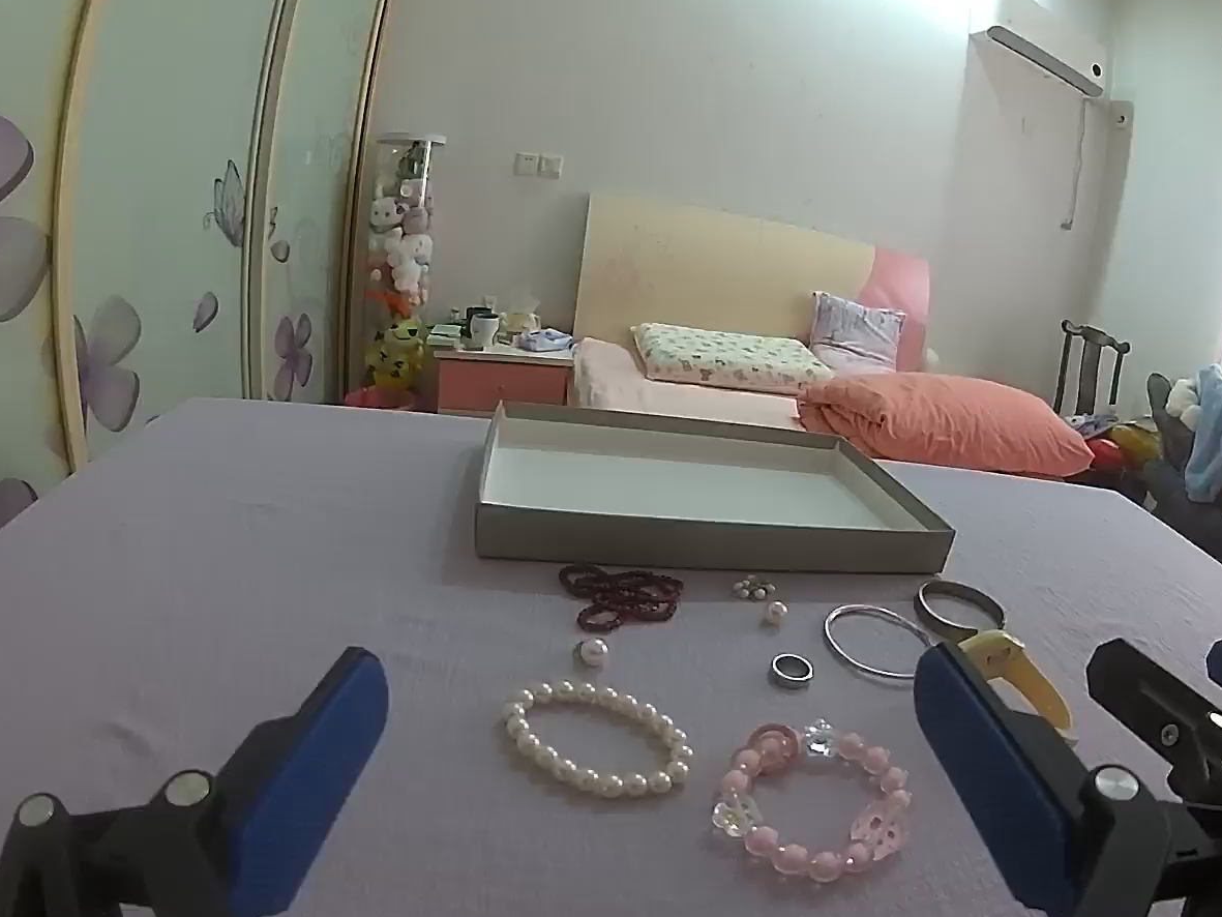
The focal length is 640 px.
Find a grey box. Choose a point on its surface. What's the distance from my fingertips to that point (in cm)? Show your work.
Where the fingertips would meet: pixel (653, 642), depth ≈ 13.1 cm
Grey box: pixel (913, 536), depth ≈ 41.2 cm
Forward = object depth − fingertip depth = 41.2 − 13.1 = 28.1 cm
Right of the fingertips ≈ 17.9 cm
Down from the fingertips ≈ 0.6 cm
Distance = √(forward² + right² + down²) = √(28.1² + 17.9² + 0.6²) = 33.3 cm
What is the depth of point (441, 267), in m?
2.215
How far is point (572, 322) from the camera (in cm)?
236.1
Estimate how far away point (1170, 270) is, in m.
2.157
